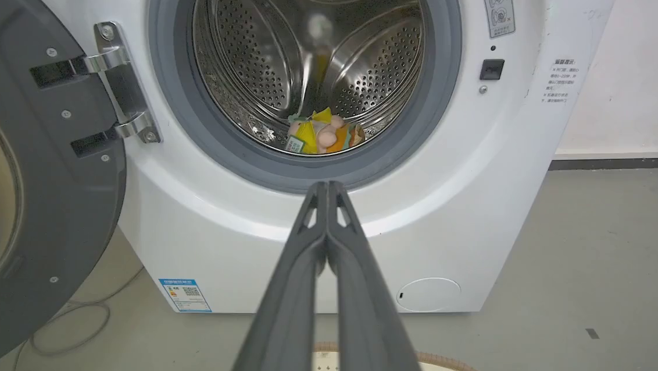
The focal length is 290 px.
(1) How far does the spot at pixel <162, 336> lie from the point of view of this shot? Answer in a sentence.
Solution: Seen from the camera, the spot at pixel <162, 336> lies at a depth of 578 mm.
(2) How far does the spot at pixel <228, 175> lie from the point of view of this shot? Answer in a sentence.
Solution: Seen from the camera, the spot at pixel <228, 175> lies at a depth of 399 mm.
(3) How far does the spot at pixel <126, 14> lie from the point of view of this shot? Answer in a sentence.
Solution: Seen from the camera, the spot at pixel <126, 14> lies at a depth of 283 mm.
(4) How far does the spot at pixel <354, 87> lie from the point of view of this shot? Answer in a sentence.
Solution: Seen from the camera, the spot at pixel <354, 87> lies at a depth of 616 mm.
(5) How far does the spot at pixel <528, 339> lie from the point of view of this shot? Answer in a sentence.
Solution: Seen from the camera, the spot at pixel <528, 339> lies at a depth of 530 mm.
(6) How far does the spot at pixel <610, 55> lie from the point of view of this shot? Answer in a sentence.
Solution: Seen from the camera, the spot at pixel <610, 55> lies at a depth of 731 mm.
